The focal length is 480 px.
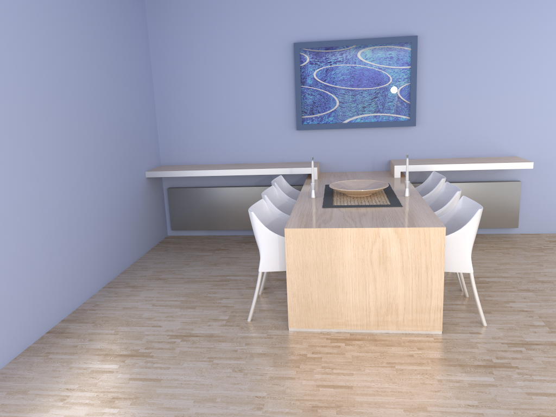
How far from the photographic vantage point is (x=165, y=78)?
5331 mm

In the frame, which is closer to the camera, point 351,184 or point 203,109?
point 351,184

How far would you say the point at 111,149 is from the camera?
172 inches

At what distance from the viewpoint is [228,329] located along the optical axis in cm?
331

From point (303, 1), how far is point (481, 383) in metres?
3.98

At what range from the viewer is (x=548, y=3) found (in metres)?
4.68

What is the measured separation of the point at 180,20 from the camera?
204 inches

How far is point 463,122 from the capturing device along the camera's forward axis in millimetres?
5033

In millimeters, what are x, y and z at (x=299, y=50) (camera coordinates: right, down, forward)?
(223, -1648, 5012)

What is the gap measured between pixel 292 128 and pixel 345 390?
328 centimetres

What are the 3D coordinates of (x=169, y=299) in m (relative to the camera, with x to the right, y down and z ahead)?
(-0.88, 0.73, 3.87)

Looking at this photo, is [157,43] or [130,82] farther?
[157,43]

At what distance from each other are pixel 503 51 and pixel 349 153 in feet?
5.97

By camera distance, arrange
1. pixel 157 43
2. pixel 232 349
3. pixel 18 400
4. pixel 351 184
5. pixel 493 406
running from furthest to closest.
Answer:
pixel 157 43
pixel 351 184
pixel 232 349
pixel 18 400
pixel 493 406

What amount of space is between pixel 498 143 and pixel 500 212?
2.39 feet

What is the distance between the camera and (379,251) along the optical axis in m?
3.05

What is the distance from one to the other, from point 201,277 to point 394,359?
6.70ft

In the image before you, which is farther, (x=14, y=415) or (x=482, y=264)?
(x=482, y=264)

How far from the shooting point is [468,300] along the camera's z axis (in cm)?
361

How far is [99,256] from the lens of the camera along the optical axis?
413cm

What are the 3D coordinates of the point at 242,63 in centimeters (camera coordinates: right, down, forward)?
(-38, -156, 519)

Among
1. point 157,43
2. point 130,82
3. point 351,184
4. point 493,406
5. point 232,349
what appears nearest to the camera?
point 493,406

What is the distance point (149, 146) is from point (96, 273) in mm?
1691
